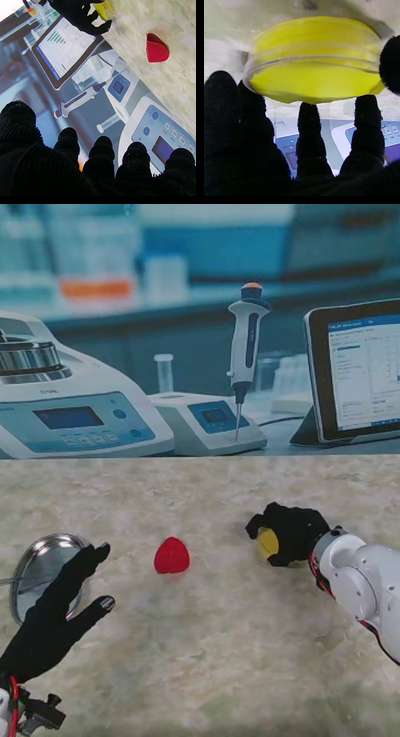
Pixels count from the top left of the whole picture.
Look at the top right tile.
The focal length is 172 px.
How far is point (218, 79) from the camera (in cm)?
8.9
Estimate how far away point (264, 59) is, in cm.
8.3
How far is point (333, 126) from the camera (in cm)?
46.3
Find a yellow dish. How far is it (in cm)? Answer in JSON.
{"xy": [314, 60], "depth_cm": 7.4}
